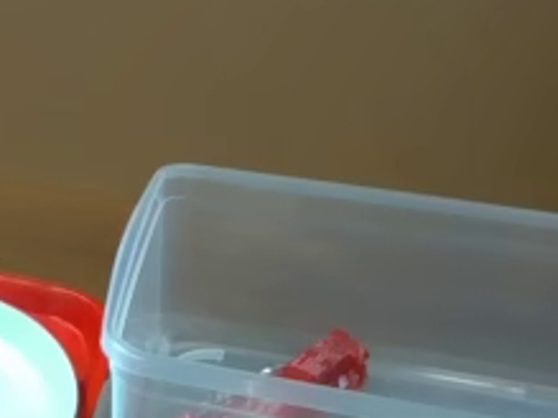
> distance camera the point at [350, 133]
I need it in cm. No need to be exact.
61 cm or so.
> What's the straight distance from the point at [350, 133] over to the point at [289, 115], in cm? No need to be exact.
I get 4 cm.
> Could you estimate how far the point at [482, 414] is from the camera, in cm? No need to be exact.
Roughly 45 cm from the viewpoint.
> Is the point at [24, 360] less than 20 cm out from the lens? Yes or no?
no
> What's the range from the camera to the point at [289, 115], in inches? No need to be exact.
Around 24 in.
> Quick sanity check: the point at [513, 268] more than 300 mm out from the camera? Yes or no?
yes
